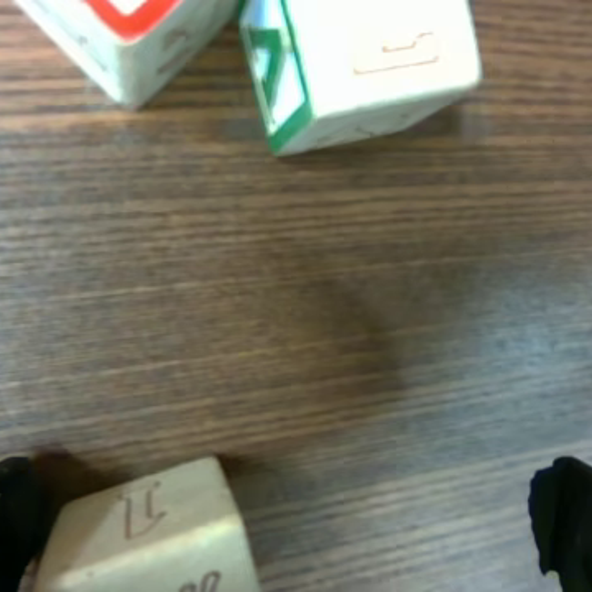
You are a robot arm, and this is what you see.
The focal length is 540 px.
In this wrist-cam shot, is the cream cube at pixel (132, 40) on the left or the right side of the fingers?
A) right
B) left
=> B)
